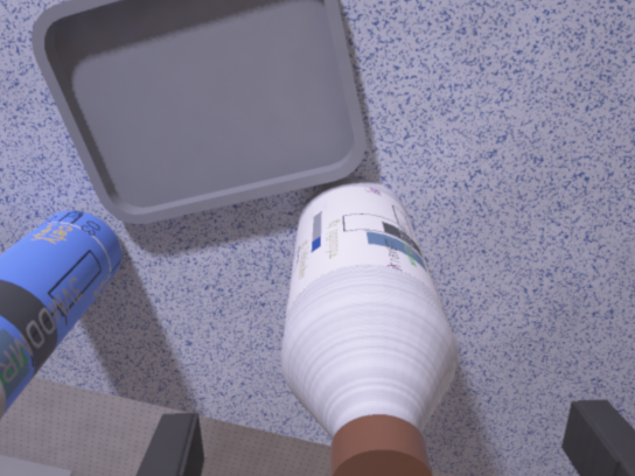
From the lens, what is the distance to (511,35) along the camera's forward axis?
0.838 feet

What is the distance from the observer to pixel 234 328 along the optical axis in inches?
13.38

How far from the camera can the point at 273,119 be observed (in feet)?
0.90

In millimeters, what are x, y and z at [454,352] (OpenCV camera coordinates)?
(52, 43, 188)

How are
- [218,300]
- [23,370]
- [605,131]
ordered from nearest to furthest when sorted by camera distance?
1. [23,370]
2. [605,131]
3. [218,300]

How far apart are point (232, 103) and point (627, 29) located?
8.23 inches

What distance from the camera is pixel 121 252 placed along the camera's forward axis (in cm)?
31.1

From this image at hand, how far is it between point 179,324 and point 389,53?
22.3cm

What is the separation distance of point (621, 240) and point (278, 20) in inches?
9.51

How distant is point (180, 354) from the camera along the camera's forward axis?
13.81 inches

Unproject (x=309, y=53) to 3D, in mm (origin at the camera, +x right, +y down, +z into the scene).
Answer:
(-4, -98, 258)

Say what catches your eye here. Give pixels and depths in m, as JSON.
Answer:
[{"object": "bottle", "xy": [367, 341], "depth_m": 0.169}, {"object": "can", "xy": [13, 320], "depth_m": 0.211}, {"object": "tray", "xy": [206, 83], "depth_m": 0.265}]

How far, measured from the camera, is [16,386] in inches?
8.14

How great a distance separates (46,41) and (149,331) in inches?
7.66

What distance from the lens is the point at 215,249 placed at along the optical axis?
0.31 metres

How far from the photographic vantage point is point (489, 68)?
263 millimetres

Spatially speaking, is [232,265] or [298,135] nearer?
[298,135]
